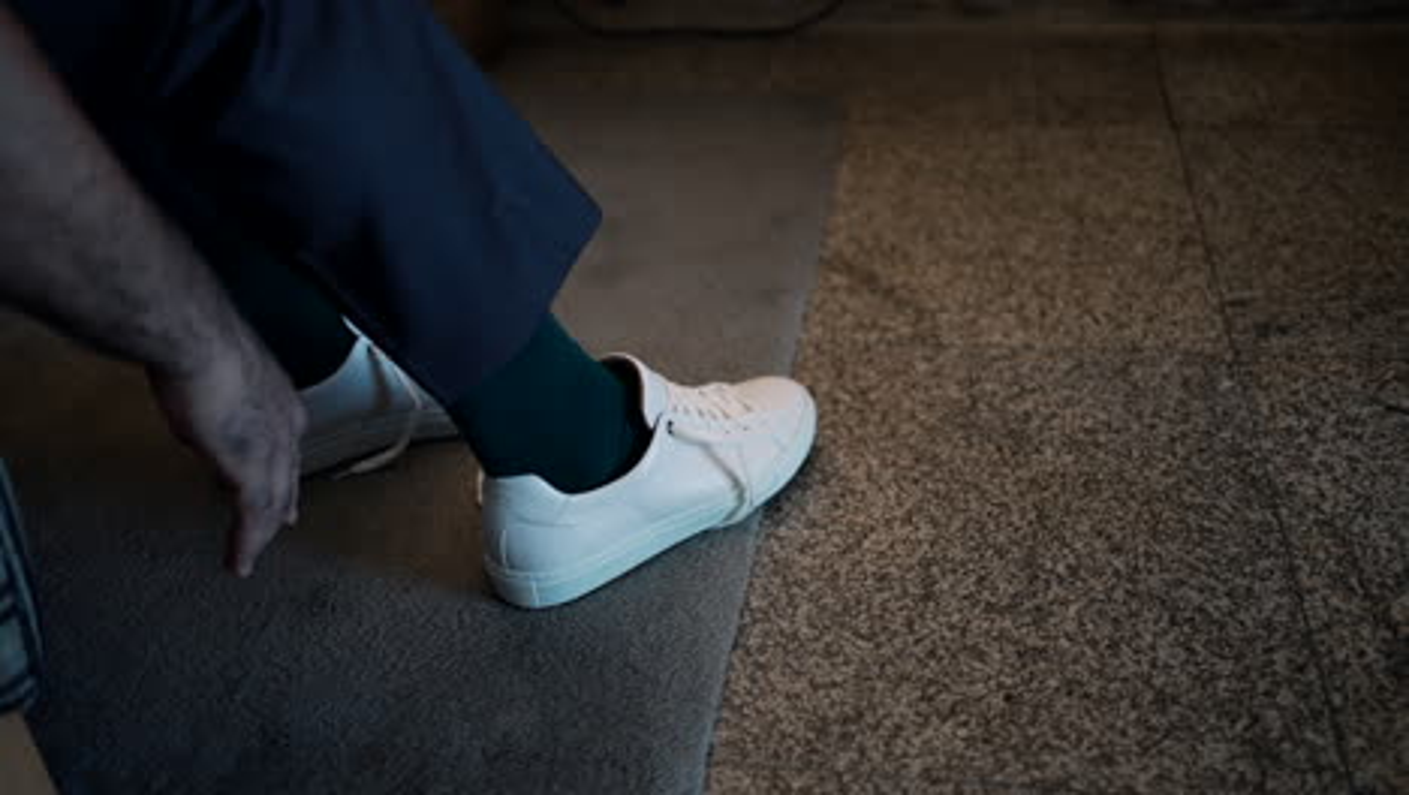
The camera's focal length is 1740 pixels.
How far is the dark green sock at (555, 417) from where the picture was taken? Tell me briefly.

Around 4.0 ft.

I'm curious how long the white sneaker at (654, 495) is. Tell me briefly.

Estimated 0.9 ft.

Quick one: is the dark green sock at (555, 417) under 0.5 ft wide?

Yes

